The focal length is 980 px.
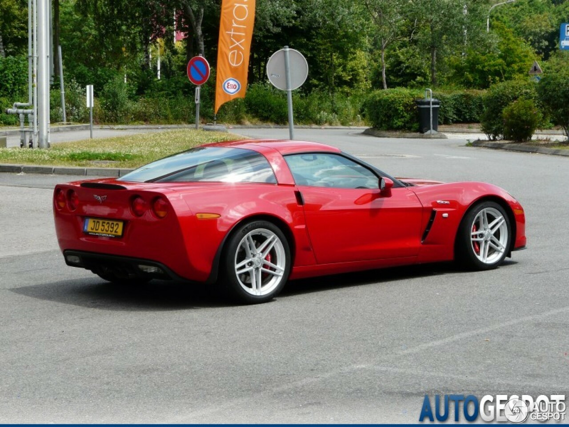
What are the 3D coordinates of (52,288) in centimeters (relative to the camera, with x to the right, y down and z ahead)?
(-192, 62, 811)

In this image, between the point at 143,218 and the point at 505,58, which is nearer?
the point at 143,218

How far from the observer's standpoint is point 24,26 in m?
66.6

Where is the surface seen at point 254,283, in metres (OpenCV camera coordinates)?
(-0.22, 0.52, 7.27)

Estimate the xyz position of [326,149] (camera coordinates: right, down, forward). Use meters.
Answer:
(0.35, -0.53, 8.19)

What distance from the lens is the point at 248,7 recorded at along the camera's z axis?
34.6 m

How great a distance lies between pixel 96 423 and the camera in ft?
14.6

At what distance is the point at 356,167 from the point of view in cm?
819

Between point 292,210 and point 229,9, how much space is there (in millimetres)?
27922

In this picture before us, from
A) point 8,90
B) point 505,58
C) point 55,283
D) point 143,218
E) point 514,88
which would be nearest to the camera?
point 143,218

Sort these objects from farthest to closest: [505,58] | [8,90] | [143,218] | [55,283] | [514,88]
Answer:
[505,58]
[8,90]
[514,88]
[55,283]
[143,218]

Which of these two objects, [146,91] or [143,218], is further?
[146,91]

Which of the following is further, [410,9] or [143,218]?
[410,9]

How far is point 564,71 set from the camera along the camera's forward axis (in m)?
28.7

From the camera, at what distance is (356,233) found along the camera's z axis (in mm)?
7898

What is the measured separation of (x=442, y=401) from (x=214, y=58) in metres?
50.3

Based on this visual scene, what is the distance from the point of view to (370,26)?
55.9m

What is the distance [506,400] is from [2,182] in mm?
14446

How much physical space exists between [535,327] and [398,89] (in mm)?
33947

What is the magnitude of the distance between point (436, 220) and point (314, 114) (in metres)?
39.6

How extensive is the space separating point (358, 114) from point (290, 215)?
142 feet

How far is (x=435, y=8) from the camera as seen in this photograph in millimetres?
52750

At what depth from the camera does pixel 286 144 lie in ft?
26.5
